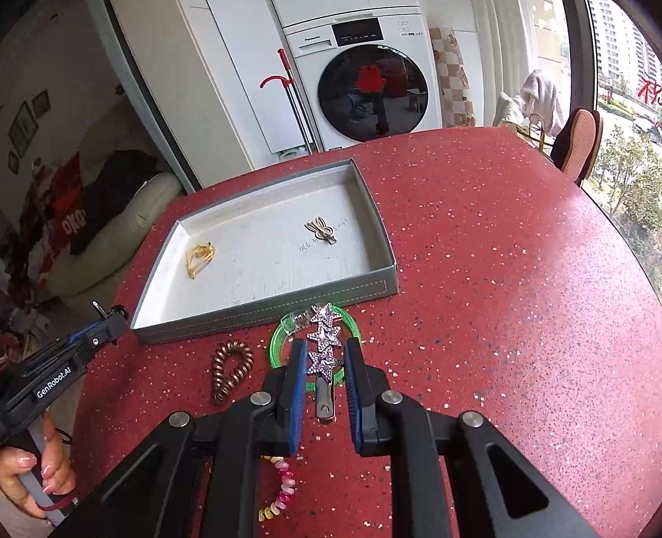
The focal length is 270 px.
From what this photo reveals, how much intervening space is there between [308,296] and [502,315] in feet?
0.533

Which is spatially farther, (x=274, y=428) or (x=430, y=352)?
(x=430, y=352)

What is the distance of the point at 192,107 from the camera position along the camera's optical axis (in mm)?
771

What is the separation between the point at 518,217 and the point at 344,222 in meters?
0.206

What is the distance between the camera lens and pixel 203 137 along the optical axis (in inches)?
34.37

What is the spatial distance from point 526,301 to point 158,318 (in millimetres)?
399

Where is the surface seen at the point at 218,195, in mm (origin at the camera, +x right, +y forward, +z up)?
(-216, 475, 144)

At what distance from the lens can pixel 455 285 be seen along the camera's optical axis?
218 mm

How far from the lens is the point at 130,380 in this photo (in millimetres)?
234

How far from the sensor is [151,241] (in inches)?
17.57

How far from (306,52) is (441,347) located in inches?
46.64

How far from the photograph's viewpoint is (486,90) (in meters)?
0.826

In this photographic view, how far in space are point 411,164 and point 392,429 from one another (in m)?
0.379

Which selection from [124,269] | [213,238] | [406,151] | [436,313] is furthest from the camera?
[124,269]

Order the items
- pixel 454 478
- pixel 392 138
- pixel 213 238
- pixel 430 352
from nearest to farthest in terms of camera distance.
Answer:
pixel 454 478 < pixel 430 352 < pixel 213 238 < pixel 392 138

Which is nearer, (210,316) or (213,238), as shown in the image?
(210,316)

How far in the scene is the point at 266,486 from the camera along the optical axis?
0.142 m

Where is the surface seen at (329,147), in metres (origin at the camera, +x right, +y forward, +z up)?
(-0.004, 1.196, 0.584)

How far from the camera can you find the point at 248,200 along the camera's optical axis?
0.372m

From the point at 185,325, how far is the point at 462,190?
35.3cm

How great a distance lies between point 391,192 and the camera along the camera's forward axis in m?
0.330

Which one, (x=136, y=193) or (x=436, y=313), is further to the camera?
(x=136, y=193)

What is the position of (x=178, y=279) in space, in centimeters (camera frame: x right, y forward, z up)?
(-20.8, 32.4, -1.3)
